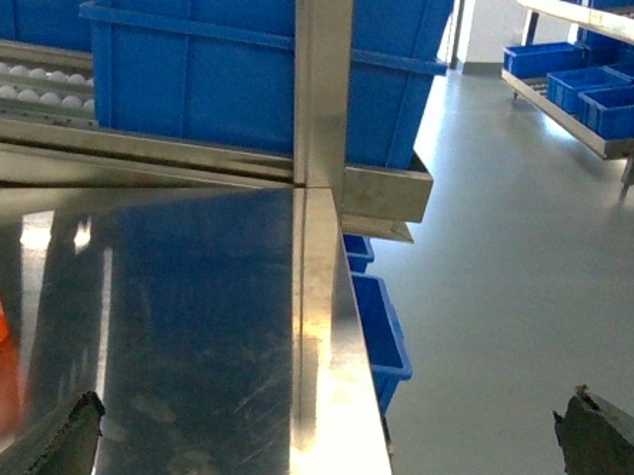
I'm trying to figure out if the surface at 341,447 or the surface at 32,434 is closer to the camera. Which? The surface at 32,434 is closest.
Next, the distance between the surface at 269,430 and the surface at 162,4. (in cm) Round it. About 59 centimeters.
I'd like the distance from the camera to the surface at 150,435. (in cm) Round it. Estimated at 36 centimeters.
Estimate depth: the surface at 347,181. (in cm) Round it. Depth: 82 centimeters.
